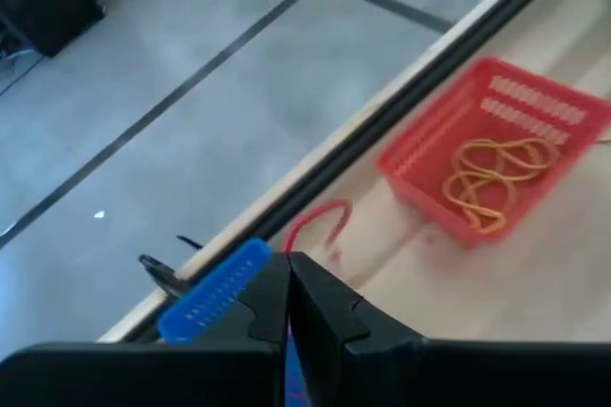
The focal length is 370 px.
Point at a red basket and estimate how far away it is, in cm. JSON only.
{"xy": [501, 105], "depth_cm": 34.6}
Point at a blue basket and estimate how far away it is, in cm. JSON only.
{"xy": [200, 309], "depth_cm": 32.3}
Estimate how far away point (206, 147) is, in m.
1.668
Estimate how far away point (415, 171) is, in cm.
35.5
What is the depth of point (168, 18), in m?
2.235
